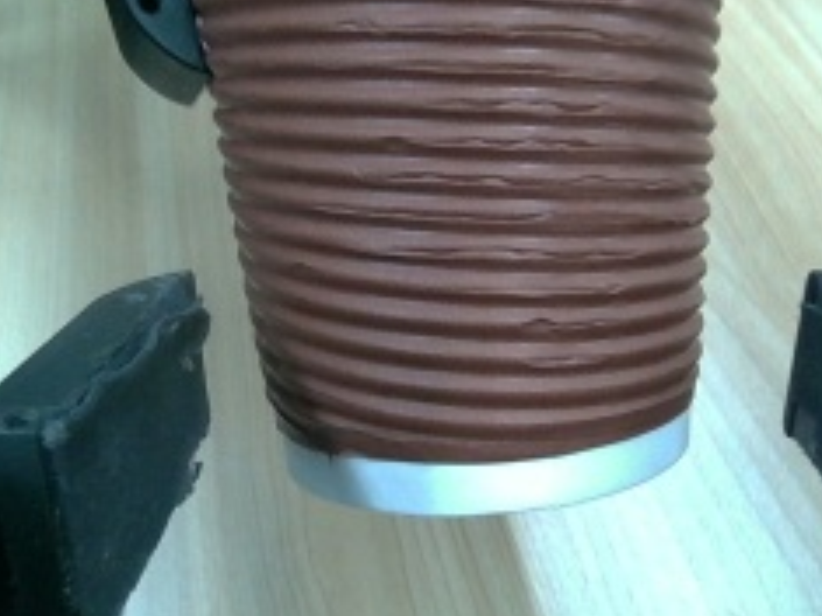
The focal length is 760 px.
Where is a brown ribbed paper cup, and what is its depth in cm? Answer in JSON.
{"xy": [459, 1], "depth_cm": 8.4}
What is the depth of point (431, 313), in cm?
9.2
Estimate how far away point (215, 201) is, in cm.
26.4
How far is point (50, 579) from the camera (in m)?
0.07
